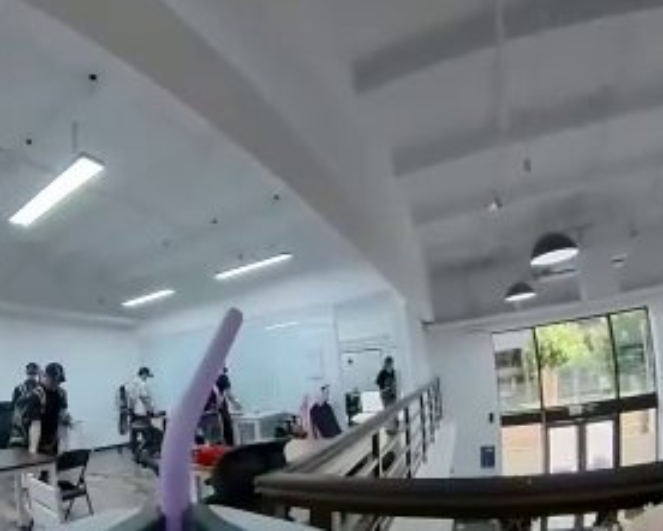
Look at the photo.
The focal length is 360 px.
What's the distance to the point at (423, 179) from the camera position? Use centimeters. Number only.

506.3

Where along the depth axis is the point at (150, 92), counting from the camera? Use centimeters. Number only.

273.6

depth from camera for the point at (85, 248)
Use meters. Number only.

4.792

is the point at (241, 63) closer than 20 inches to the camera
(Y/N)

N

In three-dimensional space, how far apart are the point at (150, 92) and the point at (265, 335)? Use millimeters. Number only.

4123

